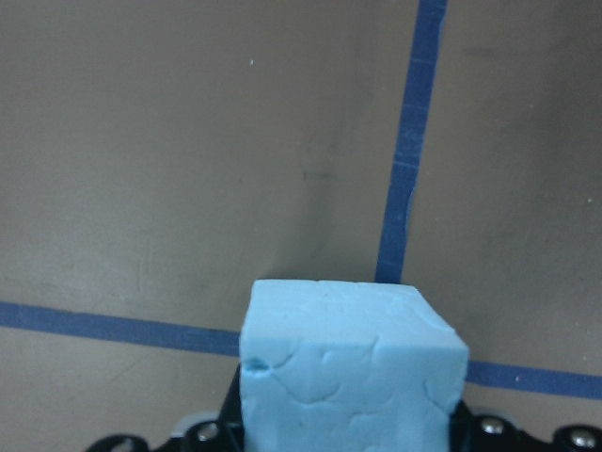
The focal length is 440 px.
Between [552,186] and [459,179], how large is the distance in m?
0.036

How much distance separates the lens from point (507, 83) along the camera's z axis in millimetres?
162

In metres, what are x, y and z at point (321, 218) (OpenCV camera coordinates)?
(0.007, -0.003, 0.168)

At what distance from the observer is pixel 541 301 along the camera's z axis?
17.4 centimetres

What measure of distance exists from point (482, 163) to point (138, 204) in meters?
0.132

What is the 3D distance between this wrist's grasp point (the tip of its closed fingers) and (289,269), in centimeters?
4.5

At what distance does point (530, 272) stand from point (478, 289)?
0.022 metres

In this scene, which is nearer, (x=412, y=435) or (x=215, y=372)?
(x=412, y=435)

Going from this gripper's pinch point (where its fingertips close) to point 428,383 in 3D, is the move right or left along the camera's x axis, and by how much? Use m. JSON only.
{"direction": "right", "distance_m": 0.019}

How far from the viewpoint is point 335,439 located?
0.350 feet

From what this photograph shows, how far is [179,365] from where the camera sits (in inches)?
6.91

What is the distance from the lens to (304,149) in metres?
0.165

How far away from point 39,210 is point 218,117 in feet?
0.255

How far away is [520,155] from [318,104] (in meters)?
0.079

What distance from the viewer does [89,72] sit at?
0.160m

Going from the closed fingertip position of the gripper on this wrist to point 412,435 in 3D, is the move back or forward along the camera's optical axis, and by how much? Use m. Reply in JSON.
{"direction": "back", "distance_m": 0.051}

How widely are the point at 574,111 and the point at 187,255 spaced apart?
0.157 m

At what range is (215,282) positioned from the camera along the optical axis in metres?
0.171

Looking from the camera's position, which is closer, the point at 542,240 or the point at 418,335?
the point at 418,335

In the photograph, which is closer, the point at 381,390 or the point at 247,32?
the point at 381,390

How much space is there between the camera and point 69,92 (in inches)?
6.34

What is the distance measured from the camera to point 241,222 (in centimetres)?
16.8

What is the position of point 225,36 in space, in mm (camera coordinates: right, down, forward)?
(-28, -69, 159)

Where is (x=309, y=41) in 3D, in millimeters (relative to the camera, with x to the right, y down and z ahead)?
(3, -67, 160)

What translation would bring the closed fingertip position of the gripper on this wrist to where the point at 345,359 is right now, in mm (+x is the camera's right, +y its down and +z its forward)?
(-1, -26, -54)
